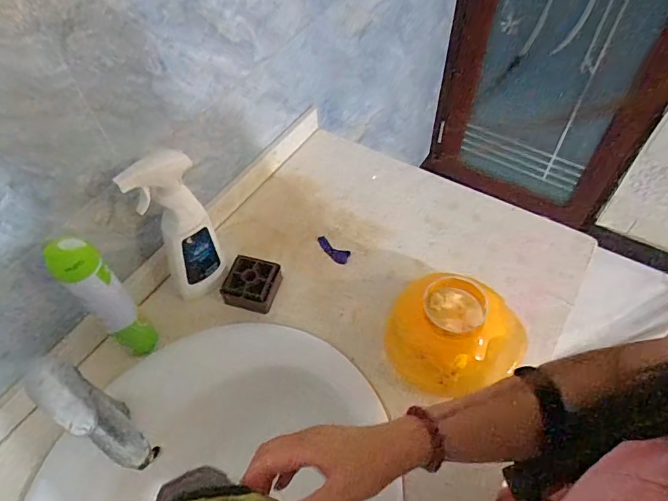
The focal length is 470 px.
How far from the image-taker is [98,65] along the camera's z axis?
0.555m

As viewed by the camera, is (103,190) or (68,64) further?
(103,190)

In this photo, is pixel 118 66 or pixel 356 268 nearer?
pixel 118 66

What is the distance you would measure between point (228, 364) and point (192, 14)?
498 mm

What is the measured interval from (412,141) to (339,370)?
1.276m

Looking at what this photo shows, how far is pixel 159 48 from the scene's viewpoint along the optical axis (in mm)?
622

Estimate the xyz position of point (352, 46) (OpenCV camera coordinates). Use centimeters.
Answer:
(4.6, -49.5, 113.5)

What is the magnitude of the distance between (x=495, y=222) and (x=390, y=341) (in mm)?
334

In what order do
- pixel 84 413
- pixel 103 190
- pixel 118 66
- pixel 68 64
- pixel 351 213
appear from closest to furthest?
pixel 84 413 → pixel 68 64 → pixel 118 66 → pixel 103 190 → pixel 351 213

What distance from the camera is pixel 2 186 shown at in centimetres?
51.1

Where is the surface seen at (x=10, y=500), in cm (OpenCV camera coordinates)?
(-41.6, 32.1, 60.1)

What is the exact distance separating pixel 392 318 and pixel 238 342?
23.5 cm

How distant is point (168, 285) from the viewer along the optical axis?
2.536ft

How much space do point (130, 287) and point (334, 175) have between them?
45.1 cm

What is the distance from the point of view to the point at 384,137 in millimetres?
1621

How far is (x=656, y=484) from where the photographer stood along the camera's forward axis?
23.1cm

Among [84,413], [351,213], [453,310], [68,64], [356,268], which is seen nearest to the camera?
[84,413]

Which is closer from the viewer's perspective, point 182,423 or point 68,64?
point 68,64

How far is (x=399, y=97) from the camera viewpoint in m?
1.600

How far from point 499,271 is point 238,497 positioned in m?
0.593

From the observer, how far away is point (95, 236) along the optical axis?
65.5 centimetres

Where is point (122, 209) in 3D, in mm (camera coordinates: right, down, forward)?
(-309, -59, 682)

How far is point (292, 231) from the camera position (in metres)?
0.866
